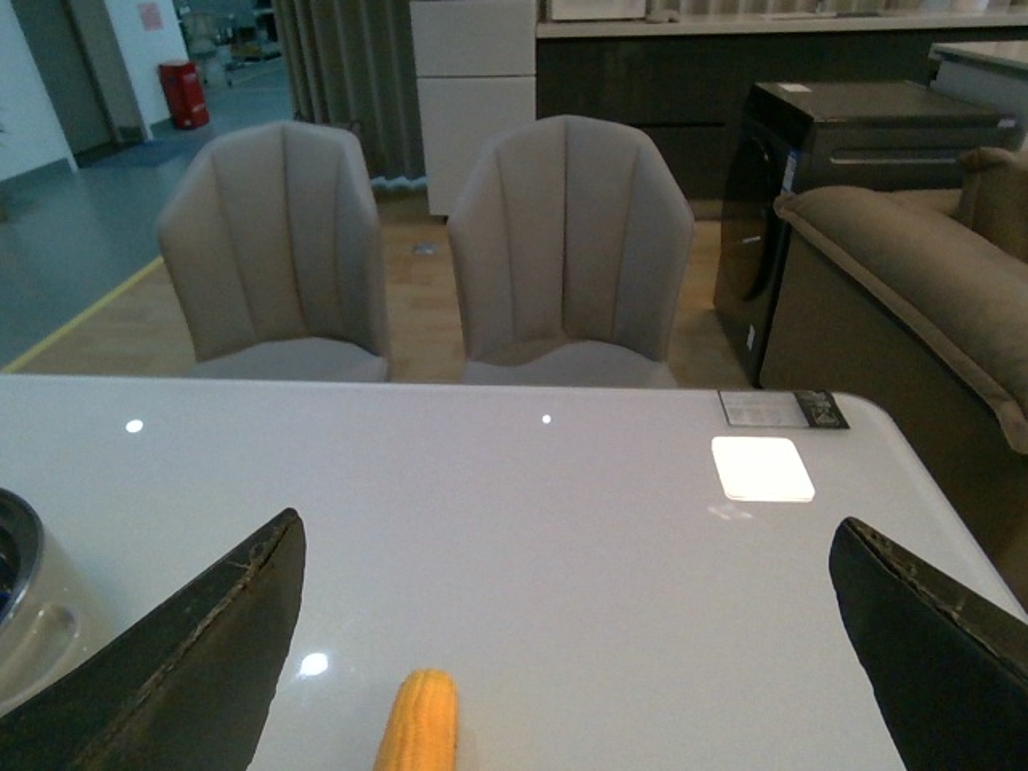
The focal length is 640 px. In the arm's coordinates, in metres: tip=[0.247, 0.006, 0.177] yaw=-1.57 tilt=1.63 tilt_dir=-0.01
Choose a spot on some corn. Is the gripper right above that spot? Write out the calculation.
Corn: at (418, 722)
Going straight down, the gripper lands: below the image
Gap right in the image: about -0.071 m
Gap up in the image: about 0.165 m
Image right, in the arm's axes = (cos(yaw), sin(yaw)) = (cos(-1.57), sin(-1.57)) = (0.001, -1.000)
Image up, in the arm's axes = (-sin(yaw), cos(yaw)) = (1.000, 0.001)
Move = gap right * image right + gap up * image up = -0.071 * (0.001, -1.000) + 0.165 * (1.000, 0.001) = (0.165, 0.071) m
Goal = tip + move = (0.247, 0.006) + (0.165, 0.071) = (0.412, 0.077) m
Length of the move = sqrt(0.165^2 + 0.071^2) = 0.180 m
Lined up (within 0.02 m)? 0.180 >= 0.02, so no
